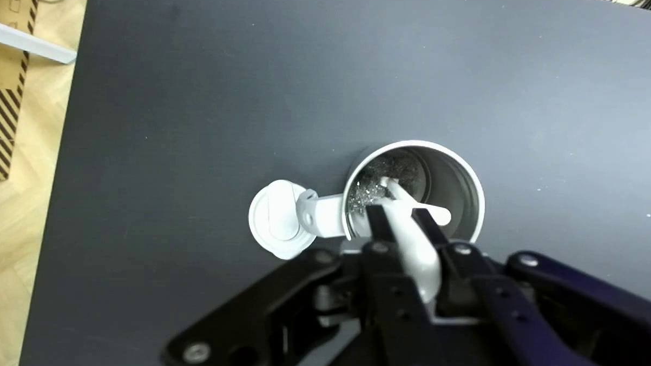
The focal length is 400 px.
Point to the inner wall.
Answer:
(453,179)

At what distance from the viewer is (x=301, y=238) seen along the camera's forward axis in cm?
47.9

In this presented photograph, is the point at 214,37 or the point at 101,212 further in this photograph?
the point at 101,212

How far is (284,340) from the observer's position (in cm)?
10.1

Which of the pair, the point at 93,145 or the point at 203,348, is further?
the point at 93,145

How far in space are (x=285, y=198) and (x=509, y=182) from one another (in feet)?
0.861

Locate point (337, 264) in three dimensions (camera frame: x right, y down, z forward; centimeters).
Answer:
(0.4, 2.4, 11.8)

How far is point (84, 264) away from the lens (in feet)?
1.750

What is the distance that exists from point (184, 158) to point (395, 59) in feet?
0.938

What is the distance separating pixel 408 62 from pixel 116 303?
0.487 meters

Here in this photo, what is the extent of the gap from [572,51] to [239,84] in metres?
0.381

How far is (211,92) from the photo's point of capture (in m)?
0.492

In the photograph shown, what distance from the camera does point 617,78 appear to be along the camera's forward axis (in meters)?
0.437

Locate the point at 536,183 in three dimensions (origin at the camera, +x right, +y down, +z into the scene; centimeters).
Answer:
(24.2, 0.1, 45.5)

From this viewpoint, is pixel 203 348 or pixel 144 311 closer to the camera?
pixel 203 348

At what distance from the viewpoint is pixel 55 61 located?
53.56 inches

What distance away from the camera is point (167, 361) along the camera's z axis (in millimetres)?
78

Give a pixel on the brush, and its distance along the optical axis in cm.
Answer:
(412, 244), 13.5 cm

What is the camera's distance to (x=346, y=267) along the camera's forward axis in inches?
4.92
